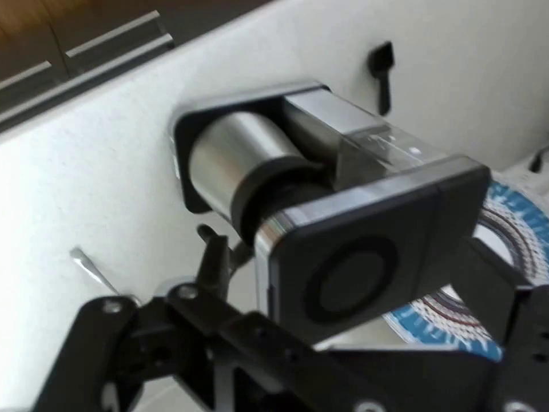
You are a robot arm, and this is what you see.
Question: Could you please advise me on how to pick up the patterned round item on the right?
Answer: Grip it gently by its rim and keep it level as you lift.

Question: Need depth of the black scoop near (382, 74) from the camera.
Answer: 70.8 centimeters

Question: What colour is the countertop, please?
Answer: White or off-white

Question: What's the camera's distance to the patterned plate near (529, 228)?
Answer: 87.1 centimeters

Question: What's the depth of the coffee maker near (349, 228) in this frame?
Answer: 36.9 centimeters

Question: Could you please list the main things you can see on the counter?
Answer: Coffee maker, black scoop, patterned plate, metal utensil

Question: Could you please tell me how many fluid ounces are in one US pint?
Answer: 16 US fluid ounces

